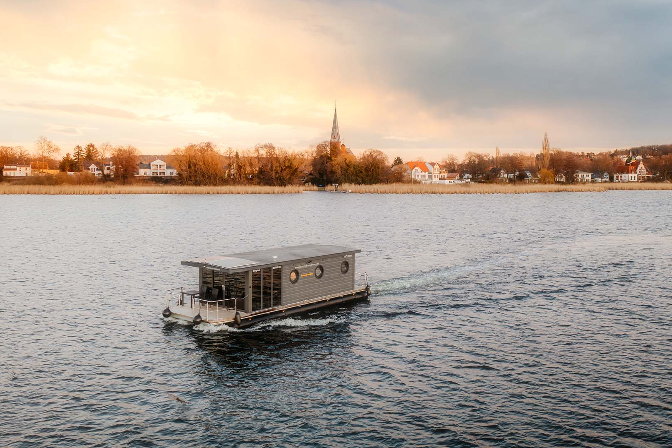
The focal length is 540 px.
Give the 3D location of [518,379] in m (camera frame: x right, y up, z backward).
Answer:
(7.85, -6.71, -23.28)

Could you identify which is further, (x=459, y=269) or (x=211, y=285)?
(x=459, y=269)

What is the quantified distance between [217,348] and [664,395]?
1986 cm

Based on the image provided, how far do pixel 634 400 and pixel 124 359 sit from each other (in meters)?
22.1

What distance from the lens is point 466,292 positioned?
40.4m

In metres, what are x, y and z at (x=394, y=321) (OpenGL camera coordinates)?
(3.54, -5.95, -32.84)

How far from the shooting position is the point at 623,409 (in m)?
20.4

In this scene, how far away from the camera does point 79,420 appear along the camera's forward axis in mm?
19188

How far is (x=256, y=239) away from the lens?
2560 inches

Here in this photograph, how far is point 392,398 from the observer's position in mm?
21502

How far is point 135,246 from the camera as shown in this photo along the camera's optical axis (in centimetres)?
6209

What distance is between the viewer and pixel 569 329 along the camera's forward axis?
3060 centimetres

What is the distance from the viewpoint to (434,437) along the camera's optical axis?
1831 centimetres

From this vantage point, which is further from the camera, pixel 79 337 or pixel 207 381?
pixel 79 337

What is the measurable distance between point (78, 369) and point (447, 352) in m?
17.5

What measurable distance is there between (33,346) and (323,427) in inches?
670

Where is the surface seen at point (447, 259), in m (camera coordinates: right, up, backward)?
(11.23, -3.59, -54.20)

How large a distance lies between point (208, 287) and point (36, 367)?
1102 centimetres

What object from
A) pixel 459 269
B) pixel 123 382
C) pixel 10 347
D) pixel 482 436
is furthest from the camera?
pixel 459 269

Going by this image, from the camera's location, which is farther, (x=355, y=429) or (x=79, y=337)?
(x=79, y=337)

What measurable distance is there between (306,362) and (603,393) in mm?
12693

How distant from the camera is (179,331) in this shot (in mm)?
29913

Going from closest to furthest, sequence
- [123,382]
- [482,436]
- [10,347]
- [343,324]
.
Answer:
[482,436] < [123,382] < [10,347] < [343,324]
